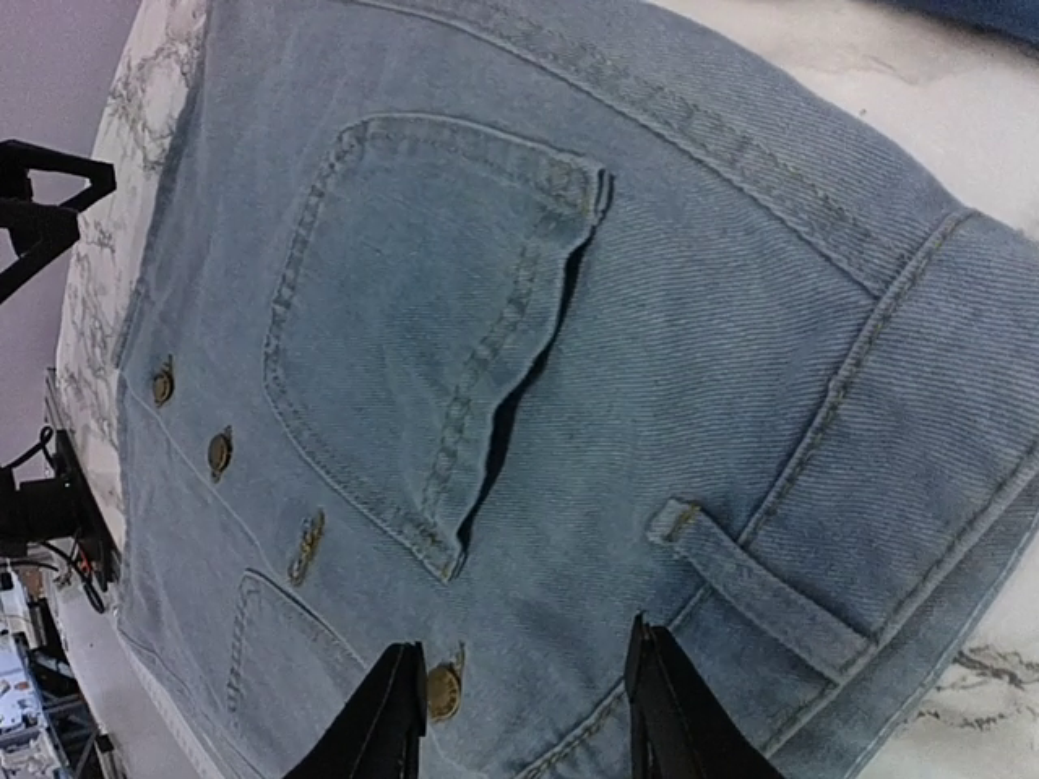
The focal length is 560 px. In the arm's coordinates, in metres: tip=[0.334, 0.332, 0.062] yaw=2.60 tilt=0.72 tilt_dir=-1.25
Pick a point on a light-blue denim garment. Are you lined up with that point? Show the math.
Light-blue denim garment: at (448, 218)
Spot straight below the gripper: (607, 595)
Error right in the image: about -0.051 m
Error up in the image: about 0.100 m
Image right, in the arm's axes = (cos(yaw), sin(yaw)) = (cos(2.60), sin(2.60)) = (-0.857, 0.516)
Image up, in the arm's axes = (-sin(yaw), cos(yaw)) = (-0.516, -0.857)
Move = error right * image right + error up * image up = -0.051 * (-0.857, 0.516) + 0.100 * (-0.516, -0.857) = (-0.008, -0.112) m
Goal = tip + move = (0.334, 0.332) + (-0.008, -0.112) = (0.326, 0.220) m
Length of the move = sqrt((-0.008)^2 + (-0.112)^2) = 0.112 m
Lined up (within 0.02 m)? 0.112 >= 0.02, so no
